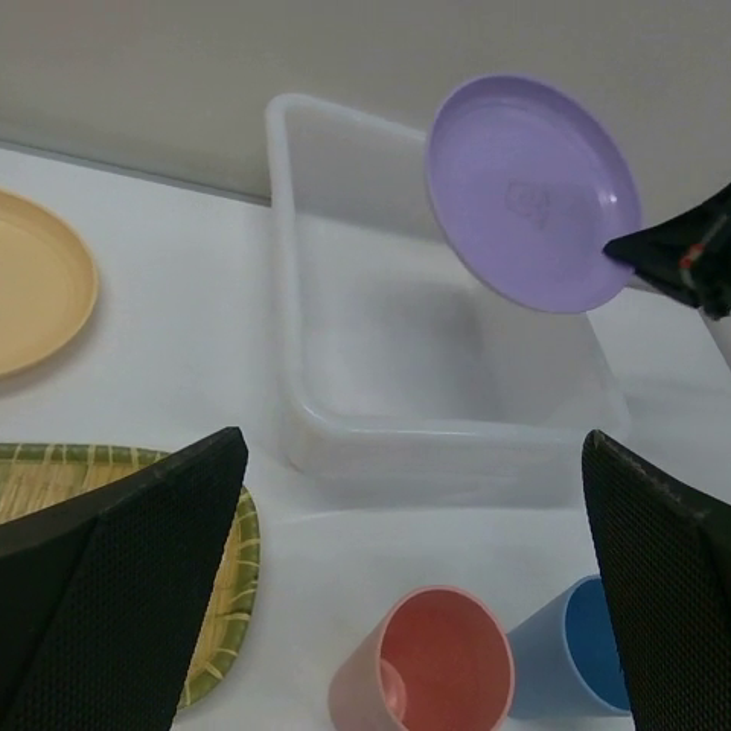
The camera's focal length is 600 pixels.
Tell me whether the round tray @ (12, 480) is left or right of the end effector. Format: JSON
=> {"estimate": "left"}
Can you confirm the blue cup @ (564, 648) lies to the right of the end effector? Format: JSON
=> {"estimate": true}
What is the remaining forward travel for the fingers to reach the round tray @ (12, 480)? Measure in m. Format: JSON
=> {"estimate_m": 0.103}
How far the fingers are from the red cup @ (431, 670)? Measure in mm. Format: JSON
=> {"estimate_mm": 313}
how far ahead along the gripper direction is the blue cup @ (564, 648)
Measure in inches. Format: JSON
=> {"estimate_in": 0.8}
